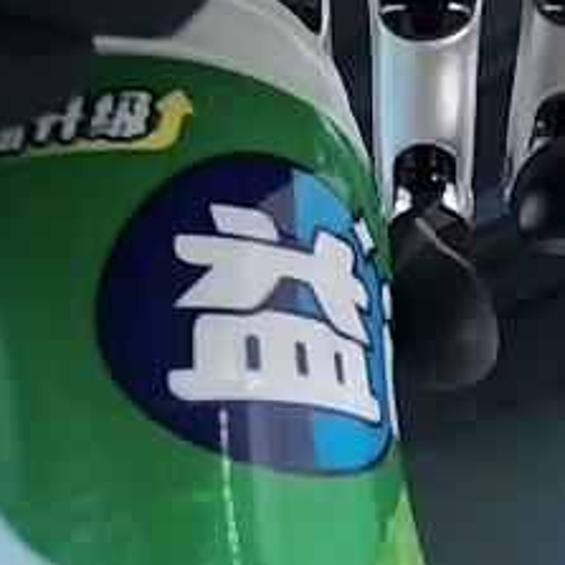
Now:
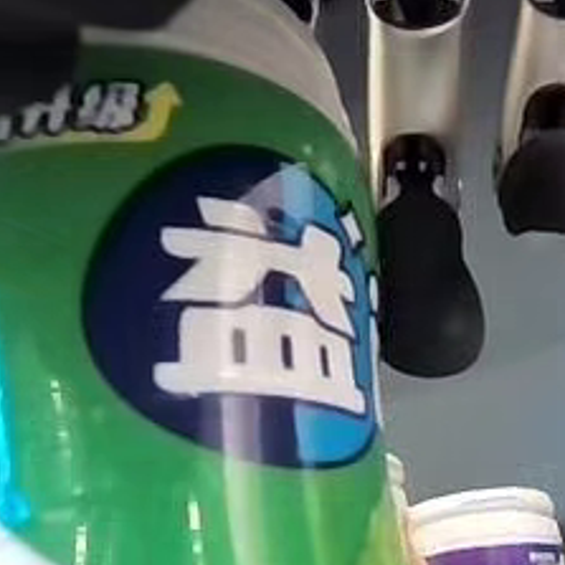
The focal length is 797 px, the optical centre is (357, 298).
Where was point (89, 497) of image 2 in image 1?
moved
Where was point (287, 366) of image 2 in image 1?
on the gripper
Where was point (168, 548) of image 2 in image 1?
moved
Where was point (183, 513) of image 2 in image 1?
moved
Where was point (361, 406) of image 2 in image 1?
on the gripper
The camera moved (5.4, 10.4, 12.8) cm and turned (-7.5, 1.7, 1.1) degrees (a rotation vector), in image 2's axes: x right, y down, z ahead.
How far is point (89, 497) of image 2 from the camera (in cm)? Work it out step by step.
Match in image 1: it moved, so can't triangulate
Depth by eye ~ 6.6 cm
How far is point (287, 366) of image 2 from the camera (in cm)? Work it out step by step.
Match in image 1: it moves with the camera, so can't triangulate
Depth by eye ~ 7.5 cm
